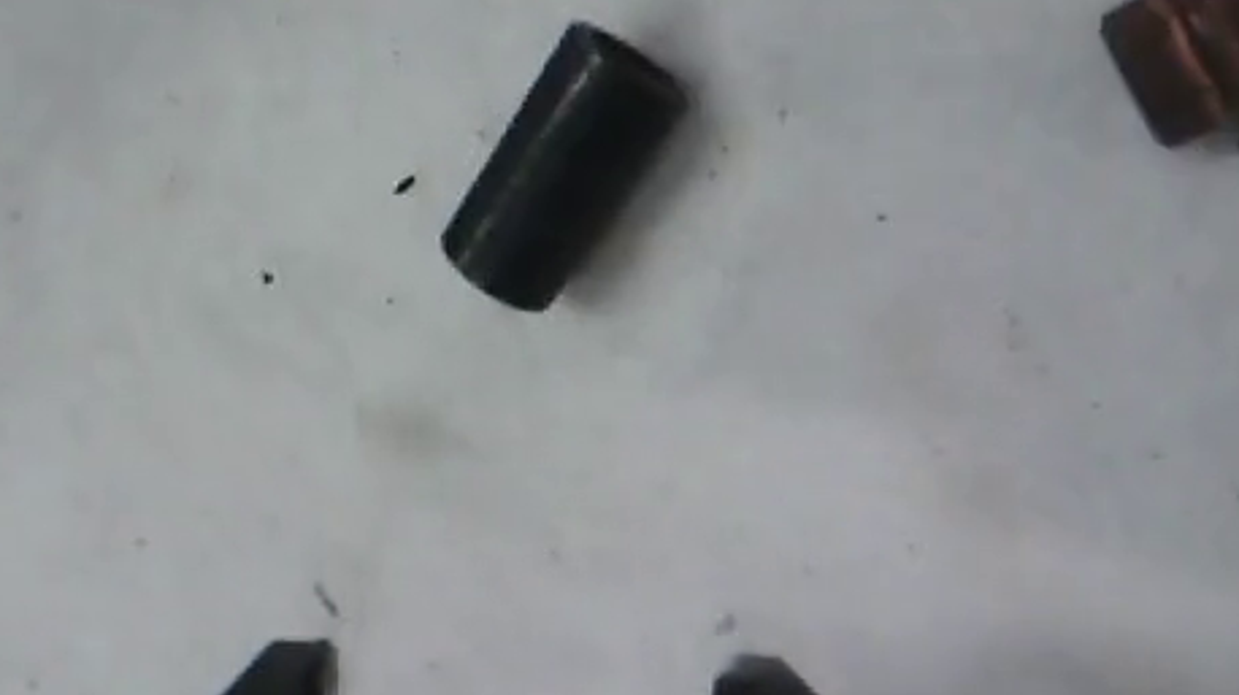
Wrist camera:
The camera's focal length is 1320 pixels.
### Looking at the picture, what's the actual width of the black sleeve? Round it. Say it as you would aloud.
Two centimetres.

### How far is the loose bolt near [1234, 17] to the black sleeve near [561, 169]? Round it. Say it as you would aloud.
Eight centimetres.

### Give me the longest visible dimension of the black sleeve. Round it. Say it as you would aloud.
Four centimetres.

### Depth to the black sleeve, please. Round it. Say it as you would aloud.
Eighteen centimetres.

